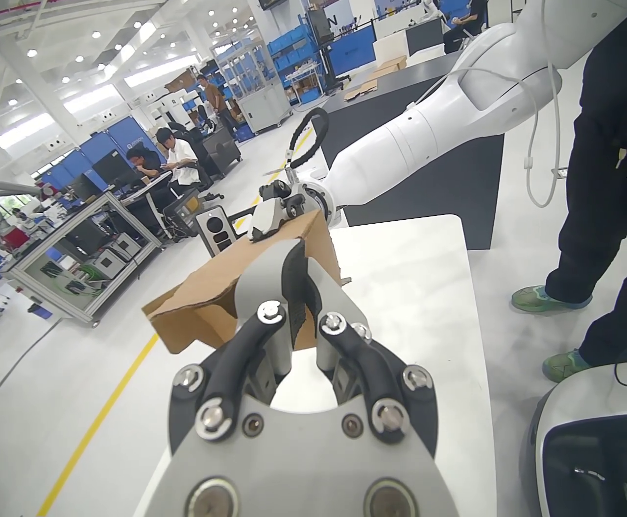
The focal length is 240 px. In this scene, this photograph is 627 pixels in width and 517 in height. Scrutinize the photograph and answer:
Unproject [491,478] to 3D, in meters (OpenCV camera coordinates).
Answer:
(0.243, 0.285, 0.274)

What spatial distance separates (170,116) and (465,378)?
4803mm

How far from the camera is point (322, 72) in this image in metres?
4.822

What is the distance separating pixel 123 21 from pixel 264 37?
303.0 centimetres

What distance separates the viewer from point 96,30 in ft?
13.594

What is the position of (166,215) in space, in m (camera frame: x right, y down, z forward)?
(-1.625, -0.540, 2.686)

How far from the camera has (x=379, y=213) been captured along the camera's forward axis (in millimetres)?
1336

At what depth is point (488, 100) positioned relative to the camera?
27.2 centimetres

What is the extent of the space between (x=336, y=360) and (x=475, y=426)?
0.395m

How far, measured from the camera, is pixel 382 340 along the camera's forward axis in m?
0.467

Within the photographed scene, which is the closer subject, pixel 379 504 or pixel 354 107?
pixel 379 504

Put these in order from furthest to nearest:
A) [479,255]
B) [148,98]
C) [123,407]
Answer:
[148,98] > [123,407] > [479,255]

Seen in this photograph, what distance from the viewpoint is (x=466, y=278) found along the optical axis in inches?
18.90

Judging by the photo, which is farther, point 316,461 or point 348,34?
point 348,34

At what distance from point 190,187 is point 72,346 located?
7.212 ft

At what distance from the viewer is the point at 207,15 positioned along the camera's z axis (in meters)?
5.047

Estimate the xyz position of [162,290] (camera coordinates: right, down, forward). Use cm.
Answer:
(-141.1, 28.3, 227.0)

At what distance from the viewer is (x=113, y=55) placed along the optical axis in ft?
16.370

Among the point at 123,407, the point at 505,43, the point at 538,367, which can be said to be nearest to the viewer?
the point at 505,43

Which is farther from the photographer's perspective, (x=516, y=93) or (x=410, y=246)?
(x=410, y=246)

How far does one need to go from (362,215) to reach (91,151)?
6.030 metres

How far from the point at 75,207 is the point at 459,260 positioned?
138.02 inches

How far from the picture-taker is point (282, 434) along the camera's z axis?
0.187 ft
